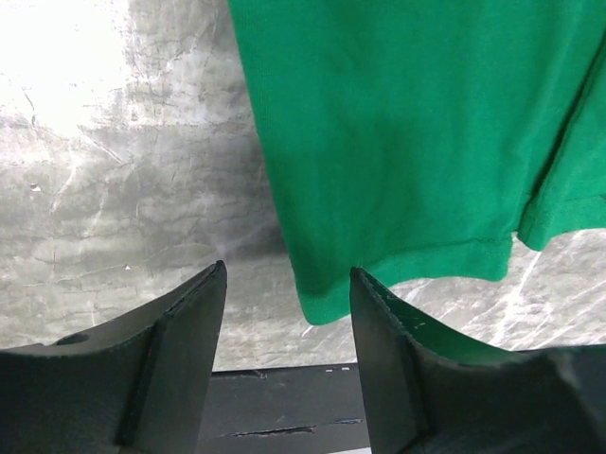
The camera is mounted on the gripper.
The picture puts the spot at pixel (240, 250) at a depth of 157 mm.
The spot at pixel (588, 220) appears at a camera distance of 174 mm.
From the lens, the spot at pixel (422, 29) is about 112 mm away.
Of the spot at pixel (232, 345) and the spot at pixel (175, 29), the one in front from the camera's view is the spot at pixel (175, 29).
